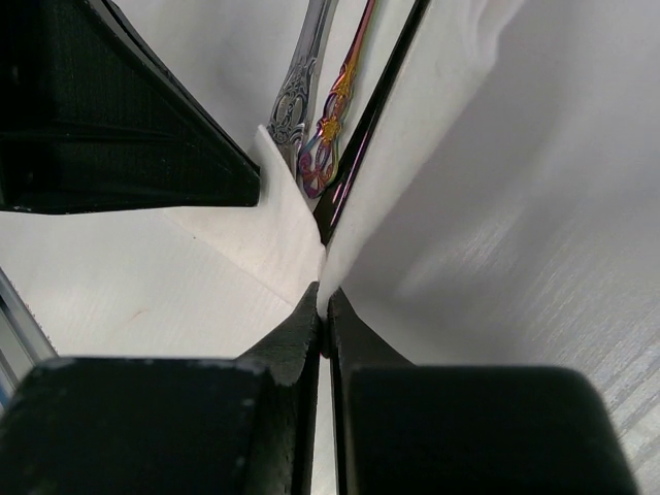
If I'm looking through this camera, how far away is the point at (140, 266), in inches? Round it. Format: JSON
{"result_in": 8}
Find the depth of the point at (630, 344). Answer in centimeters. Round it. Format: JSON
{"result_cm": 11}
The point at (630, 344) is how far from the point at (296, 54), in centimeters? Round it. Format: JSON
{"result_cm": 16}
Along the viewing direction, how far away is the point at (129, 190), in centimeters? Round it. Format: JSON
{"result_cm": 13}
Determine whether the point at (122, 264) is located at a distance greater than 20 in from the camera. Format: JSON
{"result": false}
